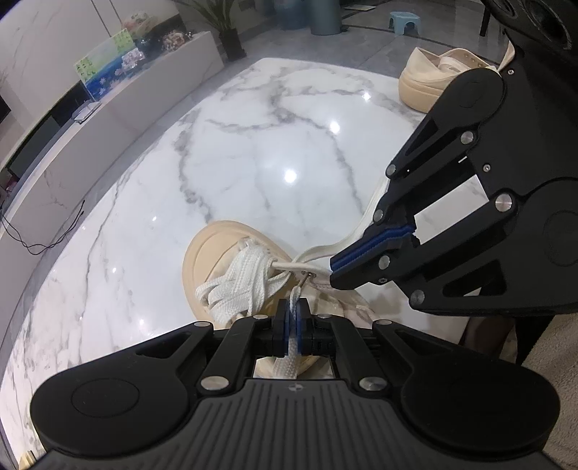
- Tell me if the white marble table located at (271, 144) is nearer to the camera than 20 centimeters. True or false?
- false
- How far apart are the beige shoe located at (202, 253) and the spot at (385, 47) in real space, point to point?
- approx 177.5 centimeters
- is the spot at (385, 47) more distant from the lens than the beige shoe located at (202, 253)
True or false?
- true
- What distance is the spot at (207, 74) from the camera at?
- The camera is 141.7 centimeters from the spot at (207, 74).
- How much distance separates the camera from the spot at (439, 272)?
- I'd estimate 11.5 centimeters.
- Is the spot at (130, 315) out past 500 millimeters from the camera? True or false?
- false
